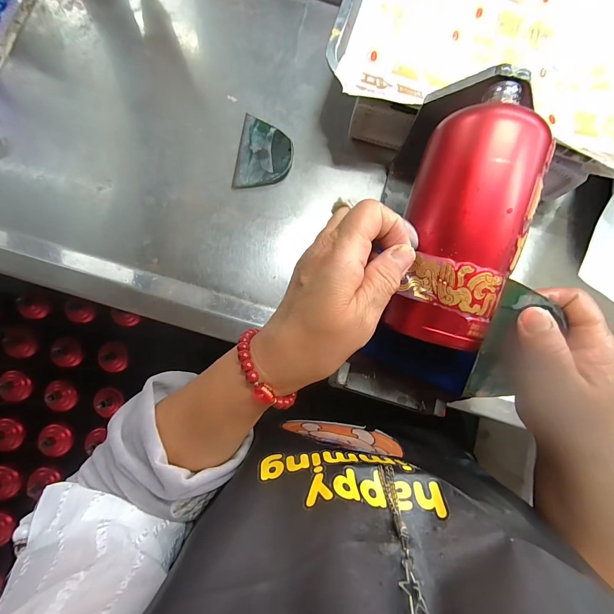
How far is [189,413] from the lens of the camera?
0.210 meters

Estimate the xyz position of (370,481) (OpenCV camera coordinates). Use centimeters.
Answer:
(4.3, 11.8, 20.4)

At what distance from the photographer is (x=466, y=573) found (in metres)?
0.162

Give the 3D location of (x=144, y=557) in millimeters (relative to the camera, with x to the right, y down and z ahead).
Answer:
(-98, 150, 181)

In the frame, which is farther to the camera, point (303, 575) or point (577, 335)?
point (577, 335)

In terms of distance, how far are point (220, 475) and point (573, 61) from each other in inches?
20.06

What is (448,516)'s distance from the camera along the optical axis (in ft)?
0.612

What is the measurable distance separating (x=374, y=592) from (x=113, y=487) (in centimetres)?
18.3

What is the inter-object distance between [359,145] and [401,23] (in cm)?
11.9

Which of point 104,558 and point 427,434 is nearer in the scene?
point 104,558

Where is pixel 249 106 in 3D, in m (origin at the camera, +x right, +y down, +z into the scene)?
(-0.066, -0.230, 0.347)

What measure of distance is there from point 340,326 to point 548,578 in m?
0.166

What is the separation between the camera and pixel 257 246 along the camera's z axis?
321 millimetres

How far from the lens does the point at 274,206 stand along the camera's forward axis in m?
0.329

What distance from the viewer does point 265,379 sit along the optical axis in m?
0.185

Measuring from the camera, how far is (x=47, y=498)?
0.712ft

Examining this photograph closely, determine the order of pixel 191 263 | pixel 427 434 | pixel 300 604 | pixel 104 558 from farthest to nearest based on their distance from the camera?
1. pixel 427 434
2. pixel 191 263
3. pixel 104 558
4. pixel 300 604

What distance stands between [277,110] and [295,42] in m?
0.095

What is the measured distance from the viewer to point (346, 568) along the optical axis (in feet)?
0.486

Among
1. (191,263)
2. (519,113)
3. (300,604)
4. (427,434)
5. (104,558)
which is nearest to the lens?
(300,604)

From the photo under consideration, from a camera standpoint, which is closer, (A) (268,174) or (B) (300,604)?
(B) (300,604)

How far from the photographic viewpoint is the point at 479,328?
0.676 ft

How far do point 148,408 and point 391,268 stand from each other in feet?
0.662
